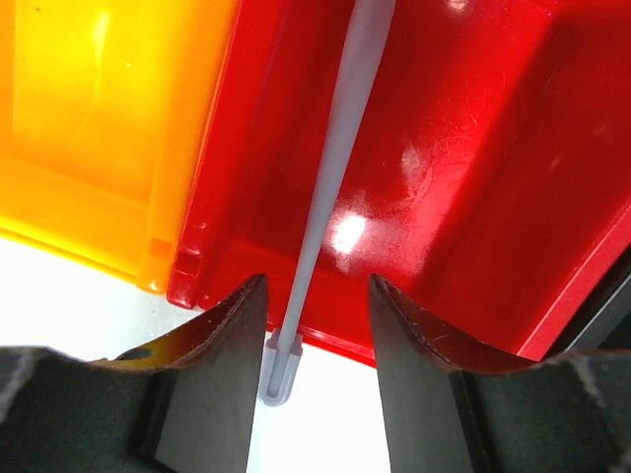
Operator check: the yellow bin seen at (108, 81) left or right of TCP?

Left!

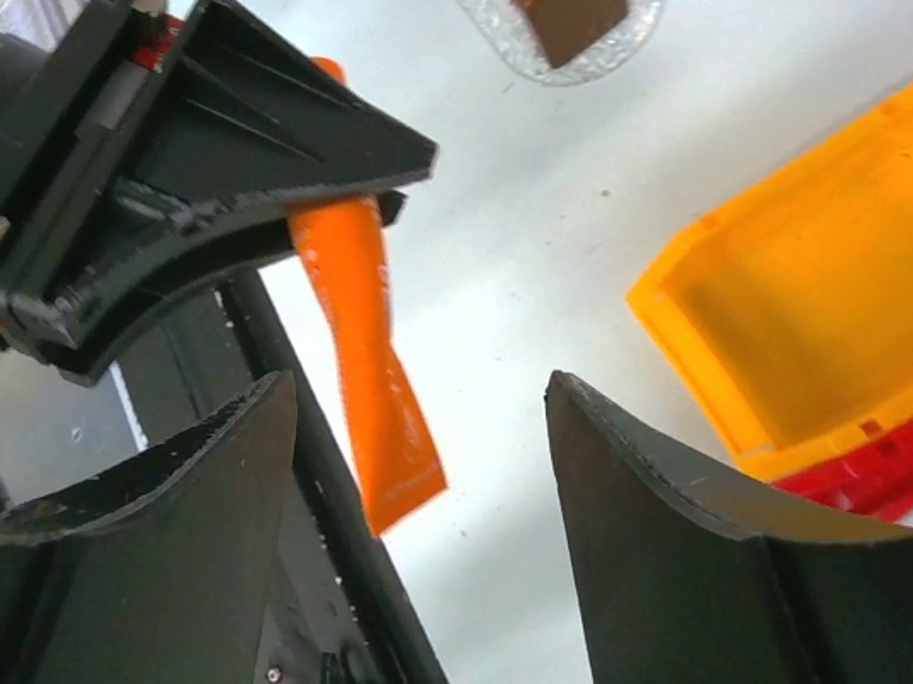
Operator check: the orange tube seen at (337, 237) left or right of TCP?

Left!

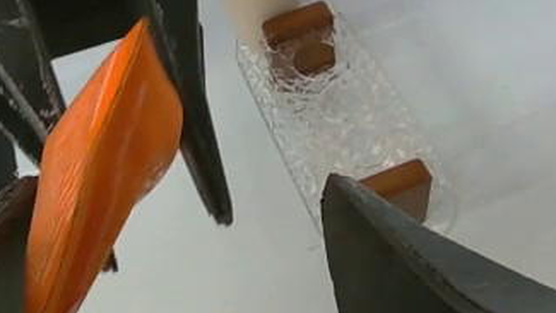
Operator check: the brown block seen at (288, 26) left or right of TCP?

Right!

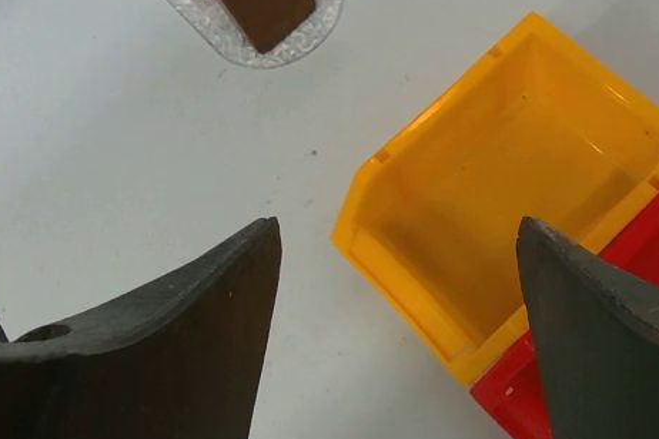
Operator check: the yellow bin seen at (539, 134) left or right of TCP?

Right!

